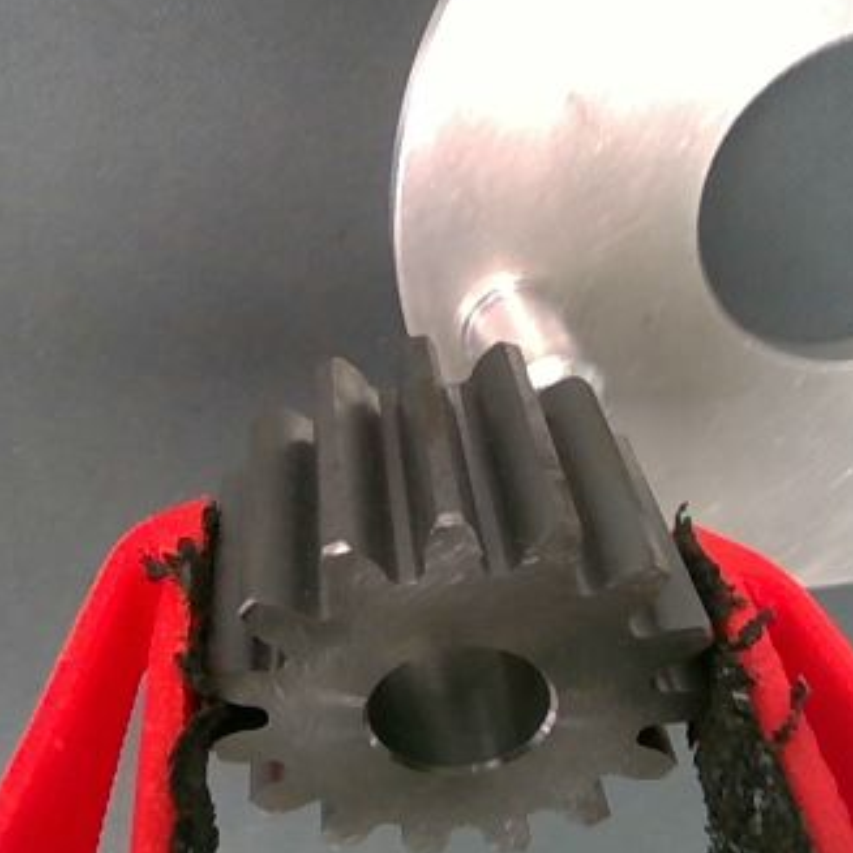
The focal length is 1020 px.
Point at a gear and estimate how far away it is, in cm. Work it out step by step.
Location: (463, 624)
Opposite edges: (218, 583), (705, 613)
Span in the image = √((705 - 218)² + (613 - 583)²) = 488 px
True span ≈ 3.9 cm
Depth = focal length × true span / span in the image = 1020 × 3.9 / 488 = 8.2 cm
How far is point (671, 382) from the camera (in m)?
0.161
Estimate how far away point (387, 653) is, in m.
0.078
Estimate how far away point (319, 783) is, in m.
0.086
